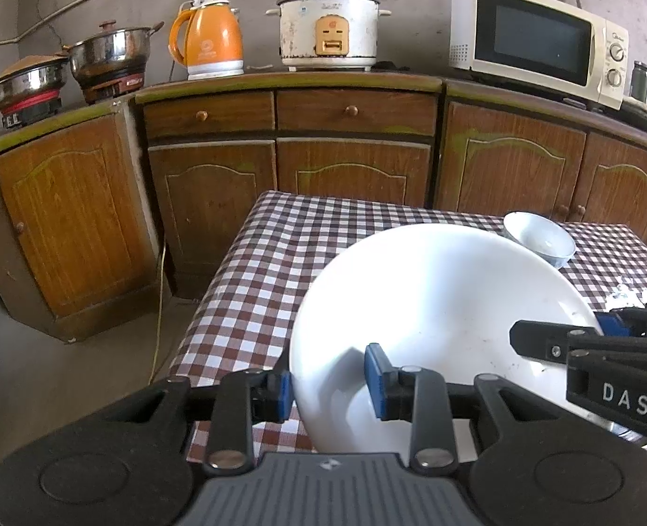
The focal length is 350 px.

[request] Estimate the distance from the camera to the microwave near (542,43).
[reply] Around 60.5 cm.
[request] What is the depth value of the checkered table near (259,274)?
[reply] Around 47.9 cm.
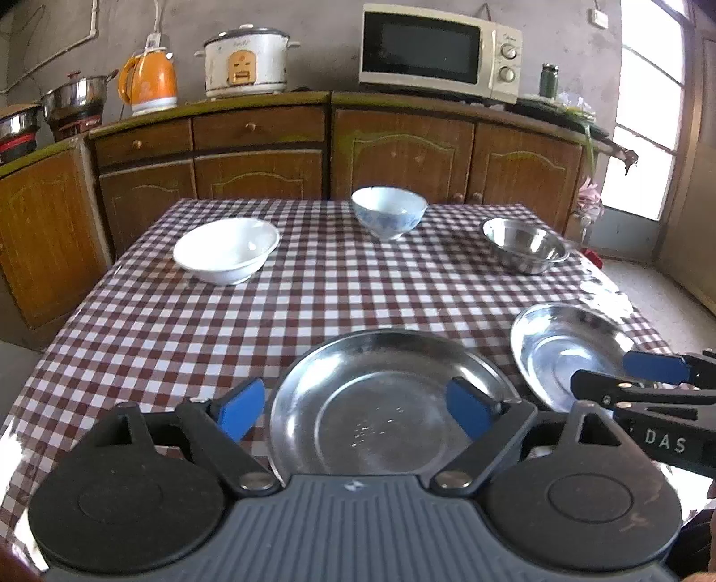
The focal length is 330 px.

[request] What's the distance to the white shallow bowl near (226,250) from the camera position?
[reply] Around 47.3 cm.
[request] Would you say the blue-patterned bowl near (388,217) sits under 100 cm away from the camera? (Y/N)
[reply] Y.
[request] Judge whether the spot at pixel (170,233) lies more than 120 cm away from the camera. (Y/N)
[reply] N.
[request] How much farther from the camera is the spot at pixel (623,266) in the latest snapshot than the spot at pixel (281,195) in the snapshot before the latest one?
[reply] 89.1 cm.
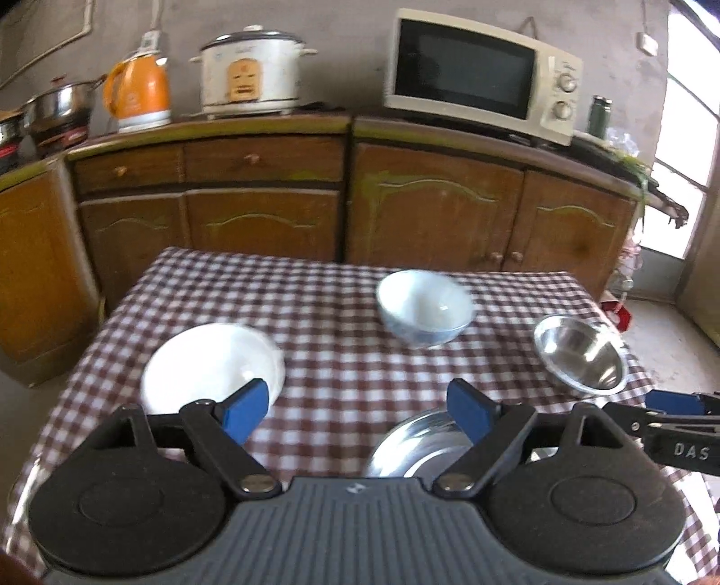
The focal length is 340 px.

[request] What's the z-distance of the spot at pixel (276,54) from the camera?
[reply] Around 60.7 cm.
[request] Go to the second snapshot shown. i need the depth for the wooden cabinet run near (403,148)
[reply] Around 79.4 cm.
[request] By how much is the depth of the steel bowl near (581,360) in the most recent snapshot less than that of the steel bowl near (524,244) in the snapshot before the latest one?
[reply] 12.2 cm.
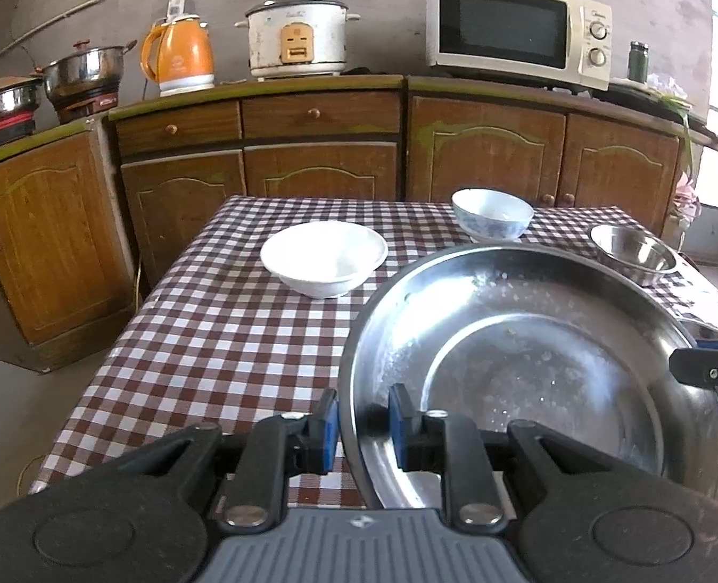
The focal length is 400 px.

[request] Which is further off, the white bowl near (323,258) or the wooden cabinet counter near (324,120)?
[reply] The wooden cabinet counter.
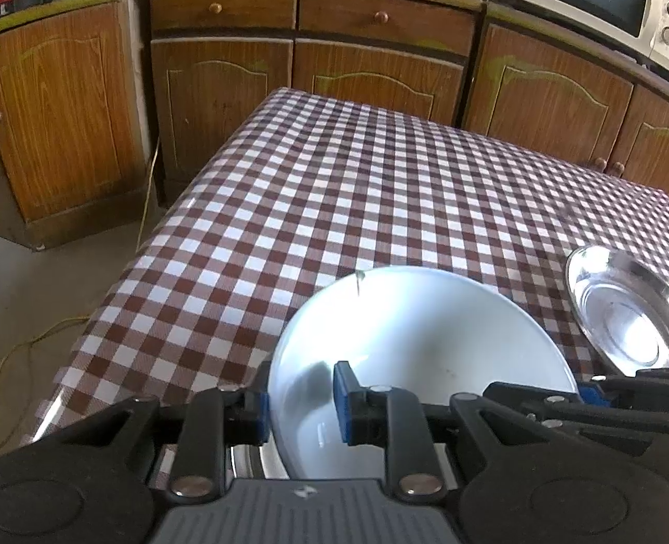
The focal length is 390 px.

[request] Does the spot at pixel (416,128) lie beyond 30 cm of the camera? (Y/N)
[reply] Y.
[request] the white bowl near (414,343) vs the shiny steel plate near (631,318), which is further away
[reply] The shiny steel plate.
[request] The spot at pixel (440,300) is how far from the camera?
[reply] Around 17.6 cm.
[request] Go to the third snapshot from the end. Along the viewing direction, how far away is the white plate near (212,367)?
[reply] Around 35.9 cm.
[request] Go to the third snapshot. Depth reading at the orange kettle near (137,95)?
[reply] Around 60.6 cm.
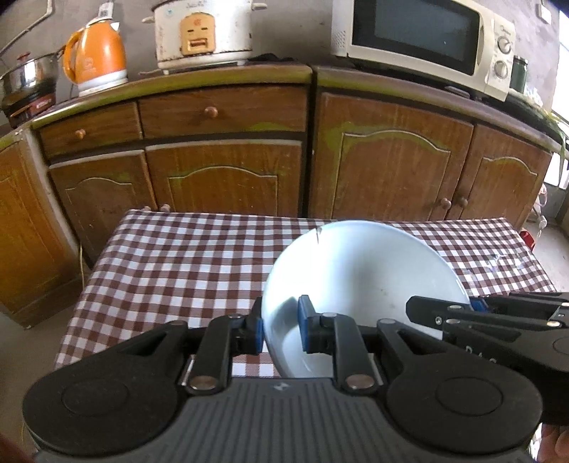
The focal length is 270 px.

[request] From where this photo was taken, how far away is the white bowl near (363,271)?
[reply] Around 17.8 cm.
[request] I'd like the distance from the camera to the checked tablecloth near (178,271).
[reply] Around 36.8 cm.
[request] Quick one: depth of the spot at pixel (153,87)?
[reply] Around 43.5 cm.
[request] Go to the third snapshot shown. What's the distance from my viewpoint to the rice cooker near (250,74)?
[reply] Around 60.8 cm.
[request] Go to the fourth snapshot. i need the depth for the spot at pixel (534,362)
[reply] Around 19.0 cm.
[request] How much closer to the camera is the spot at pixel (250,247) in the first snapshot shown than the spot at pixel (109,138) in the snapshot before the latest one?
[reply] 31.0 cm.
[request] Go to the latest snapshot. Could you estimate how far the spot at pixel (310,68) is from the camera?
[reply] Around 43.5 cm.
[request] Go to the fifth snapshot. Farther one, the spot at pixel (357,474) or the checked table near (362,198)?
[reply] The checked table near (362,198).
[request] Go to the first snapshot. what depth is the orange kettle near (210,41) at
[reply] Around 76.1 cm.
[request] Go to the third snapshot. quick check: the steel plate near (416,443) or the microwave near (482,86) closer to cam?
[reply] The steel plate.
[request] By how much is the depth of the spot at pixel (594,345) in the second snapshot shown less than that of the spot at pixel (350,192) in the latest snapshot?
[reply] 23.6 cm.
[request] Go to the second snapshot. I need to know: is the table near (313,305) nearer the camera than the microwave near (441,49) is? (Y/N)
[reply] Y.
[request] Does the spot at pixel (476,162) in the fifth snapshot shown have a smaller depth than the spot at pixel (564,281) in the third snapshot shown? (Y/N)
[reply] Y.
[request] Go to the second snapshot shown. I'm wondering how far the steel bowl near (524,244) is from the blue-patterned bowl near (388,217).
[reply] Around 26.5 cm.
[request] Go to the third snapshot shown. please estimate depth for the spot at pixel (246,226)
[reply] Around 72.6 cm.
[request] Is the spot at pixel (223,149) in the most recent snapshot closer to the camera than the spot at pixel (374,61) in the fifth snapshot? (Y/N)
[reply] Y.
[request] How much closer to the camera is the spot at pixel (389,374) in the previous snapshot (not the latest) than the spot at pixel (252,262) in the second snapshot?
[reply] 21.8 cm.
